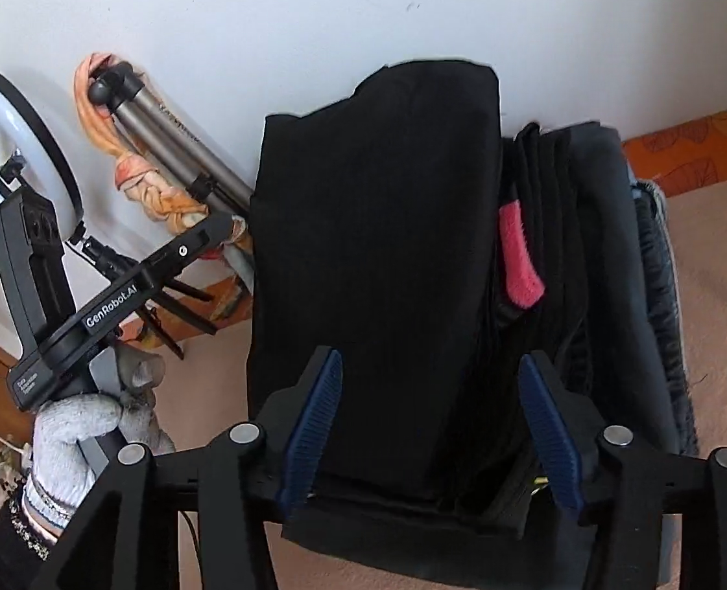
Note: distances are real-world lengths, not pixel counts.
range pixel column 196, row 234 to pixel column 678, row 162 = 36.2 centimetres
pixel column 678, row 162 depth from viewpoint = 23.5 centimetres
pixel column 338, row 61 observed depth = 27.6 centimetres
